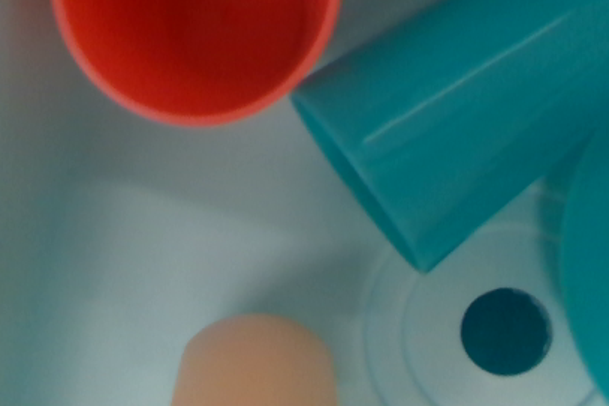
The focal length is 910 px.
How far is the teal cup seen at [476, 99] from me, looking through this camera? (in mm) Use a full sentence. The image puts the teal cup seen at [476, 99] at a depth of 156 millimetres.
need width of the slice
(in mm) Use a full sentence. I don't see any slice in this image.
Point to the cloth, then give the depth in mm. This photo doesn't show any cloth.
At which pixel can you see the sink, and how far away, in mm? [35, 301], 180 millimetres
To grasp the drain, what opening width is needed? (in mm) Use a full sentence. The drain has a width of 18 millimetres.
